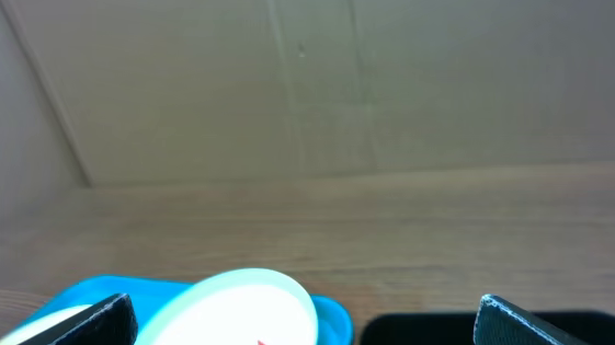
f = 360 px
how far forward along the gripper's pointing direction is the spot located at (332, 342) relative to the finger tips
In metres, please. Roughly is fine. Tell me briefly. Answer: 0.16 meters.
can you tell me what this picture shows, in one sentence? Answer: two dark gripper fingertips are at the bottom edge, with white plate-like things, something bright blue and a black object in front of a brown wooden-looking surface and a plain greyish wall.
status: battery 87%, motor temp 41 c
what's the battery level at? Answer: the battery is at 87%.
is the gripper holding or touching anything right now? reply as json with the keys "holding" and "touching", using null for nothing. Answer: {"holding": null, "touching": null}
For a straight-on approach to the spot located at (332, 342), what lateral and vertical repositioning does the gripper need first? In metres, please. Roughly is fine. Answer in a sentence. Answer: Move 0.03 meters to the right and 0.20 meters down to align with the spot located at (332, 342).
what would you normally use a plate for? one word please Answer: eating
